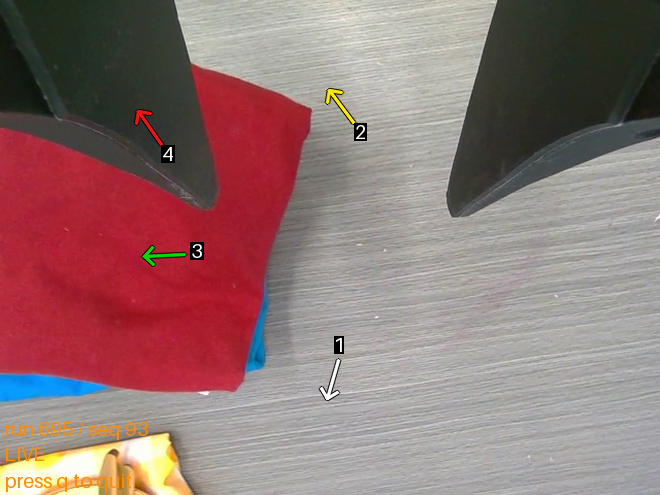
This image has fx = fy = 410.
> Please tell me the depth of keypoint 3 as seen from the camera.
24.0 centimetres
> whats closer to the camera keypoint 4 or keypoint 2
Keypoint 4
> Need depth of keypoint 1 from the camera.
35.6 centimetres
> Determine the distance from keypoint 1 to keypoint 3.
20.4 centimetres
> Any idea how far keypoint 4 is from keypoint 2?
24.1 centimetres
